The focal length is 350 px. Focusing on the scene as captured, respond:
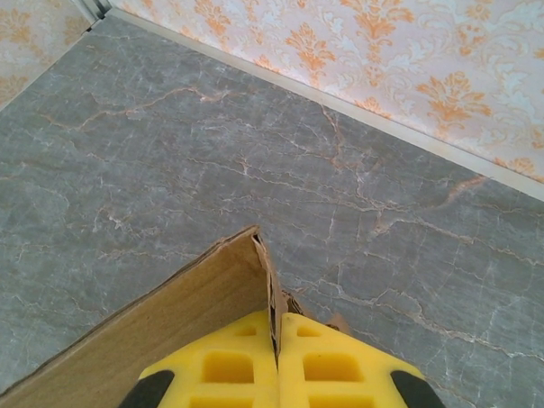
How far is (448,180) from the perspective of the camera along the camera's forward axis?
0.288 m

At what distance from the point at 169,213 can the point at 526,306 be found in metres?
0.299

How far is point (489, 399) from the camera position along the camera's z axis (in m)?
0.219

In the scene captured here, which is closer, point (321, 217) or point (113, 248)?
point (321, 217)

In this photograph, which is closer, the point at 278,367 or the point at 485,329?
the point at 278,367

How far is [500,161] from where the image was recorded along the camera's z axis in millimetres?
291

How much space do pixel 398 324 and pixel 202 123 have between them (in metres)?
0.275

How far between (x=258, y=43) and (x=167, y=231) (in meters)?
0.228

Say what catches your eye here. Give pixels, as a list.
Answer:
- paper box [169,319]

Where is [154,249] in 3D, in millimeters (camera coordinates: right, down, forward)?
(-109, 42, 329)

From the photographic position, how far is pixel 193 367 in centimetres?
6.6

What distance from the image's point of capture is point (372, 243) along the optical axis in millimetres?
281

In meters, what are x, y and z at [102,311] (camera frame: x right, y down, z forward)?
(-0.150, 0.095, 0.314)

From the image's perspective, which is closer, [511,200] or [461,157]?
[511,200]

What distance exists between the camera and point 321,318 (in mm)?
266

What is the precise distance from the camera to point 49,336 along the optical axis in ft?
1.037

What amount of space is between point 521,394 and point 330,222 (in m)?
0.169

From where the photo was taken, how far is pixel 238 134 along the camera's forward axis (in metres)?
0.364
